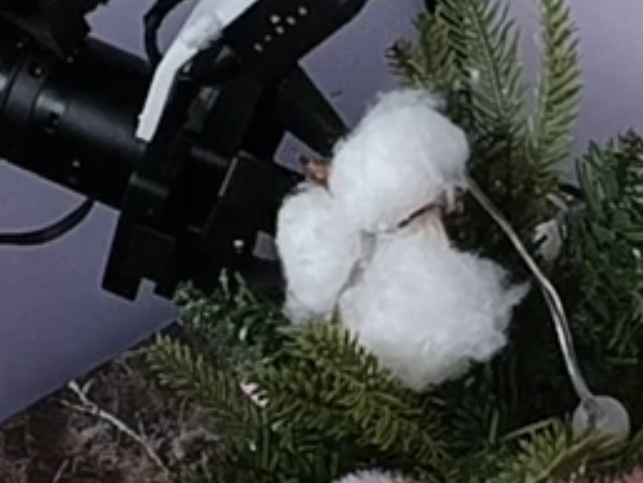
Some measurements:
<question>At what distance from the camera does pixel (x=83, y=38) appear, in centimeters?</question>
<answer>29.2</answer>
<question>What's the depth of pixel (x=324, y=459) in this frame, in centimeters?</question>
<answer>24.5</answer>
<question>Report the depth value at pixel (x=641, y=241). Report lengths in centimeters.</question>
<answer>21.2</answer>
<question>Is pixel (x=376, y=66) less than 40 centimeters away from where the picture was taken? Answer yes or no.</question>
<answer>no</answer>
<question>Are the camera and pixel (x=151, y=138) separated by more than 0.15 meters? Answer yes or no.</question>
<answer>yes</answer>
